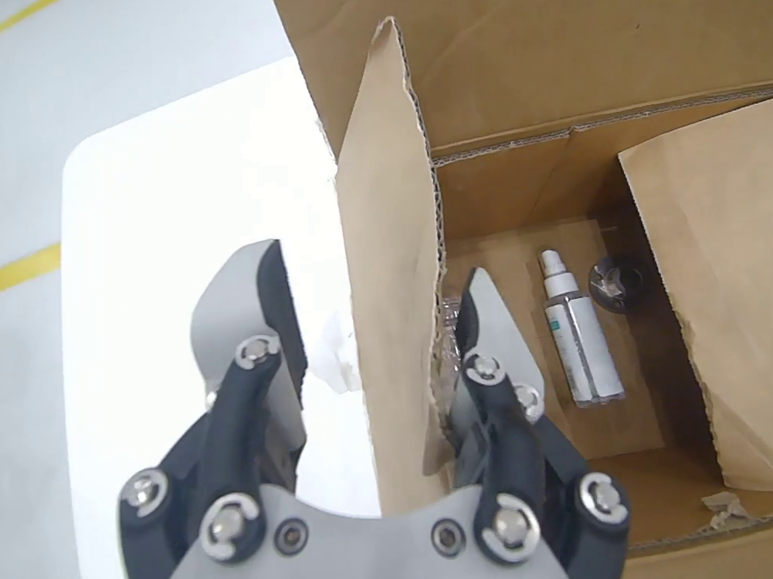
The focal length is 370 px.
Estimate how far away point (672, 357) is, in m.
0.313
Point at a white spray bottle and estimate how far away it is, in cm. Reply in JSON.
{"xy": [581, 336], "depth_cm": 30.5}
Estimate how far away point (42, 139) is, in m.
1.379
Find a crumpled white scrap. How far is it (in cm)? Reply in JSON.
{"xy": [337, 356], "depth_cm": 36.4}
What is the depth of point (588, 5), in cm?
17.0
